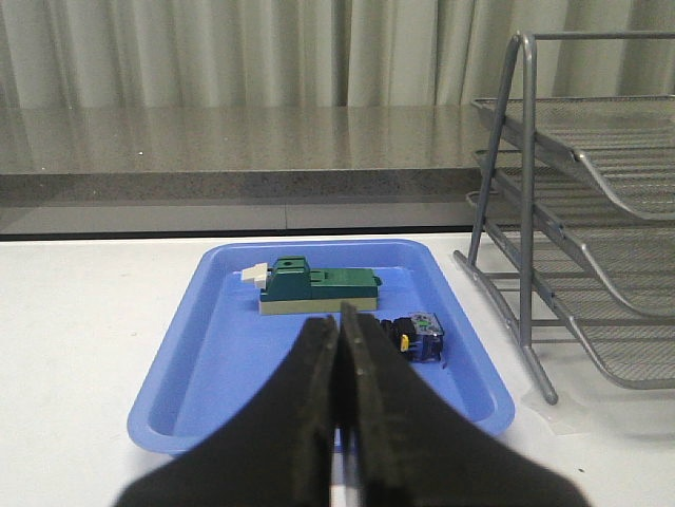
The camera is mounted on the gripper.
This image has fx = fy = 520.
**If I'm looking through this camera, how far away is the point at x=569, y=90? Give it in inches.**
53.1

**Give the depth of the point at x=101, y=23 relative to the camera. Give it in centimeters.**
125.6

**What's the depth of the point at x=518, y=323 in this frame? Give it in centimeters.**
47.2

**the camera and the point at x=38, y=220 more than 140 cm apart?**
No.

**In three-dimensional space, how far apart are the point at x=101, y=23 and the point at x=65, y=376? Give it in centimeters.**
107.8

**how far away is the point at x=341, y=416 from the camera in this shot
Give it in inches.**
4.0

